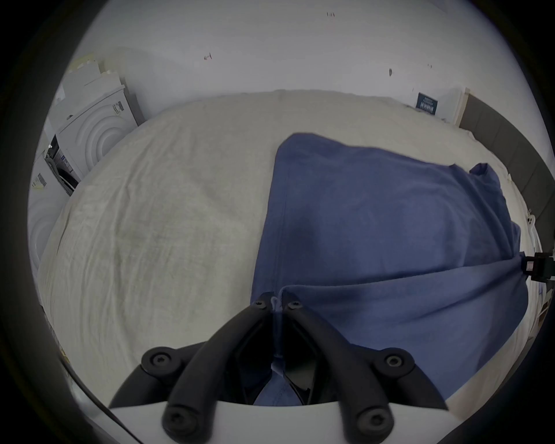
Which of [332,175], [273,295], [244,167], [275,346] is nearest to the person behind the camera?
[275,346]

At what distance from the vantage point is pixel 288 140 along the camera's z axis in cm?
23.1

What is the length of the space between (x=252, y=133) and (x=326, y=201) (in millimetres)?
205

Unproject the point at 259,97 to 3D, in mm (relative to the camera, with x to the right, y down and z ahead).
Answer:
(-70, -477, 504)

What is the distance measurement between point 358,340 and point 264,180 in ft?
0.609

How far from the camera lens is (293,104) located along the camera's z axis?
39.1 centimetres

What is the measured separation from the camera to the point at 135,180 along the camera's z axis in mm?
233

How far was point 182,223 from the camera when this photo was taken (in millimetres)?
165

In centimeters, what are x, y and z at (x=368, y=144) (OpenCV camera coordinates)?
(15.7, -13.4, 23.4)

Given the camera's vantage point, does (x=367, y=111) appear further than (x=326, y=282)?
Yes

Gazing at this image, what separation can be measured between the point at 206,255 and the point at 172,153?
259mm

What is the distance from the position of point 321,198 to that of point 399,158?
0.169 meters

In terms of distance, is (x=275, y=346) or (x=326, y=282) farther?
(x=326, y=282)

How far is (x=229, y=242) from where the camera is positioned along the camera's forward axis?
0.148m

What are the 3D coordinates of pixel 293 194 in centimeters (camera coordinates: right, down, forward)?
(1.6, -2.9, 16.9)

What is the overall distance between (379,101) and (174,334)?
3.073ft

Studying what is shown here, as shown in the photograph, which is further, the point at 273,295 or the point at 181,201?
the point at 181,201

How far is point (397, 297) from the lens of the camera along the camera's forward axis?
104mm

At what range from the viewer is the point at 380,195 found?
16.2 cm

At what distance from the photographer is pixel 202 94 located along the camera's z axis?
27.42 inches

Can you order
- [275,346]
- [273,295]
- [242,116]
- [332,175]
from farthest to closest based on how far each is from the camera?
[242,116] → [332,175] → [273,295] → [275,346]

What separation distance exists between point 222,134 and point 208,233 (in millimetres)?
229

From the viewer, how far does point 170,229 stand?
161 mm
